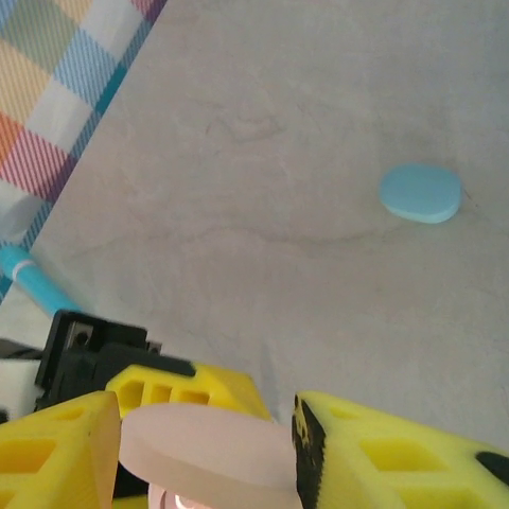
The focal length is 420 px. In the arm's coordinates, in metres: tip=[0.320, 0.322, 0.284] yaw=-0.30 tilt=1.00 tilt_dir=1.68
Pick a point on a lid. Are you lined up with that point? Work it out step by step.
Lid: at (210, 451)
Spot straight below the gripper: (247, 417)
Error right in the image ≈ -0.004 m
Error up in the image ≈ -0.008 m
Image right, in the arm's axes = (cos(yaw), sin(yaw)) = (cos(-0.30), sin(-0.30)) = (0.955, -0.296)
Image up, in the arm's axes = (-sin(yaw), cos(yaw)) = (0.296, 0.955)
Move = error right × image right + error up × image up = -0.004 × (0.955, -0.296) + (-0.008) × (0.296, 0.955) = (-0.006, -0.006) m
Target = tip + move = (0.320, 0.322) + (-0.006, -0.006) = (0.314, 0.316) m
Distance to move = √((-0.006)² + (-0.006)²) = 0.008 m
Lined up (within 0.02 m)? 0.008 < 0.02, so yes
